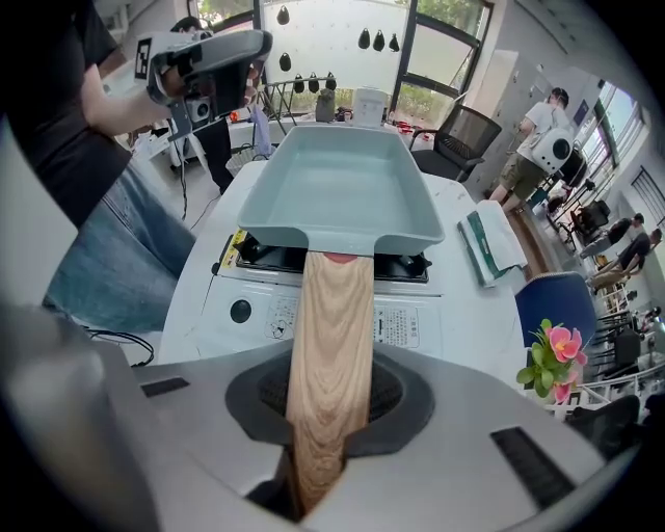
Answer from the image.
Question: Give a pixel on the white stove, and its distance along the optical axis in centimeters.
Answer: 249,311, 14cm

